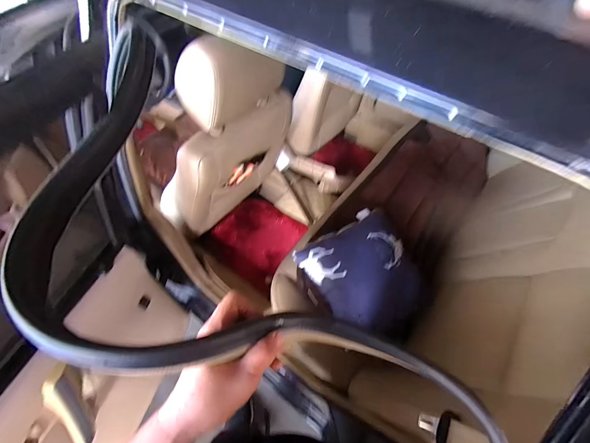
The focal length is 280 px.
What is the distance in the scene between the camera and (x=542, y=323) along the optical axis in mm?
595

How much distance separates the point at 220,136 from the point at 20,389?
65.9 centimetres

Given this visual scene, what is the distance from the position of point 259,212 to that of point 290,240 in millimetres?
241

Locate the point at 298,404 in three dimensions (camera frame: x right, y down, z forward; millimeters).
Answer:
(13, 648, 986)

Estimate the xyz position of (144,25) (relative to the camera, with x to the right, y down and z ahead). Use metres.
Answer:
(-0.599, -0.779, 1.135)

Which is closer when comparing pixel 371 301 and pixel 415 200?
pixel 371 301

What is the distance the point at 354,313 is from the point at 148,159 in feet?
3.68

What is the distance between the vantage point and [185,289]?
3.865 feet

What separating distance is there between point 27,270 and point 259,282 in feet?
4.08

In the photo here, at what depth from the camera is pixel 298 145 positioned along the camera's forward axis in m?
1.38

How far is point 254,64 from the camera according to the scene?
0.69 meters

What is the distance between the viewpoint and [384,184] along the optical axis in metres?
1.17

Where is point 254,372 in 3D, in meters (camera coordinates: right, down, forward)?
(-0.041, 0.150, 0.277)

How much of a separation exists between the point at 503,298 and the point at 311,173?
94.5cm

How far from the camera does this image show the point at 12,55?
1.24 meters

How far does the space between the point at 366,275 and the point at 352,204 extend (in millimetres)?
381

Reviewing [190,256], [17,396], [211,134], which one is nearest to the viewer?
[17,396]

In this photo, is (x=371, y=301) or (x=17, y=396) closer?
(x=17, y=396)

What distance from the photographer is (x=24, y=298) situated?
235 mm

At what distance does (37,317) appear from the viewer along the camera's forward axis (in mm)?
239

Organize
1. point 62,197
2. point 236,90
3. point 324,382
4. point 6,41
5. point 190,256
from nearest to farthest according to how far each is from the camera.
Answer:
point 62,197
point 236,90
point 324,382
point 190,256
point 6,41

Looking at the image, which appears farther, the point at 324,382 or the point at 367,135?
the point at 367,135

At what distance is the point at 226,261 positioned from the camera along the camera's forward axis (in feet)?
4.57
